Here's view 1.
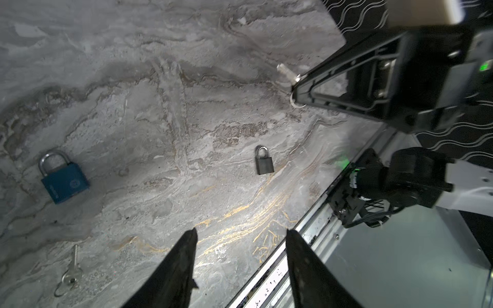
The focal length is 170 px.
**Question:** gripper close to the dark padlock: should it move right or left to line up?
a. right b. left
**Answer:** b. left

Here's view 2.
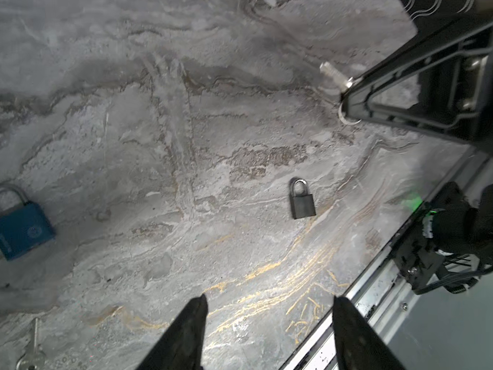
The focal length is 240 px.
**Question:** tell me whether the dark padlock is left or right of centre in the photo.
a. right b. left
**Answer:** b. left

